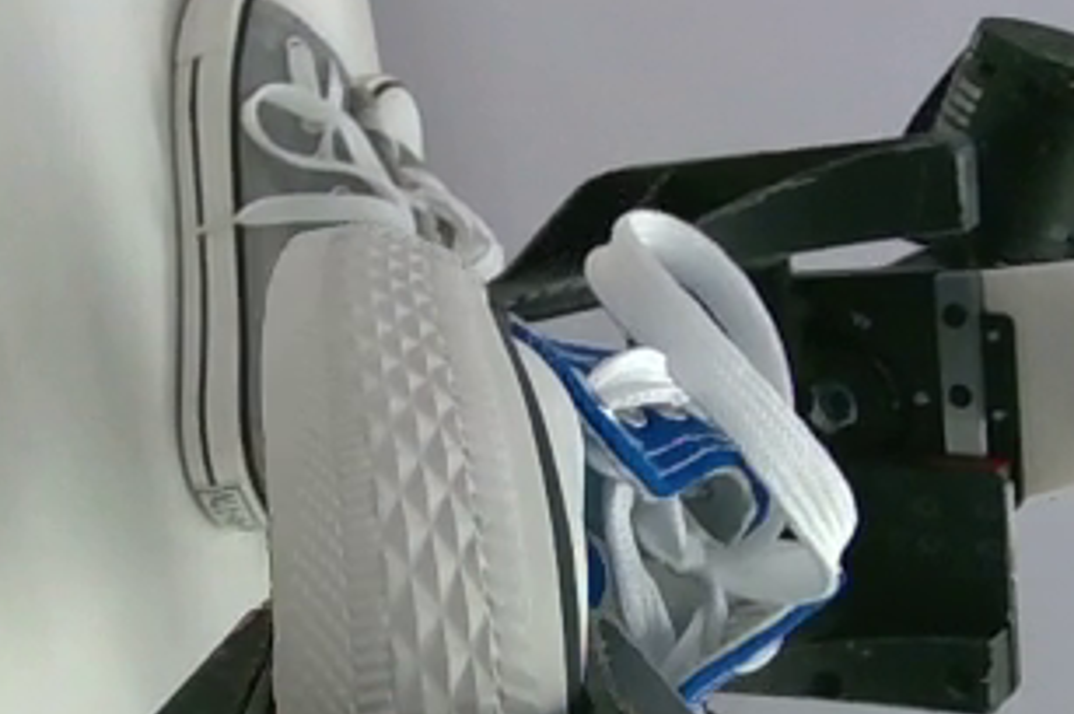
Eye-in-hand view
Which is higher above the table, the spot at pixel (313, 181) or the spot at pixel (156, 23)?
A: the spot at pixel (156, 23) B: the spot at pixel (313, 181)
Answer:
B
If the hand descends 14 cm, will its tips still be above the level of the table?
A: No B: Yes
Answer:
B
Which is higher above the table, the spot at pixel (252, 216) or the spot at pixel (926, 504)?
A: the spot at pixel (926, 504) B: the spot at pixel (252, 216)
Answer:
A
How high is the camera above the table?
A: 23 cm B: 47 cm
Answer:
A
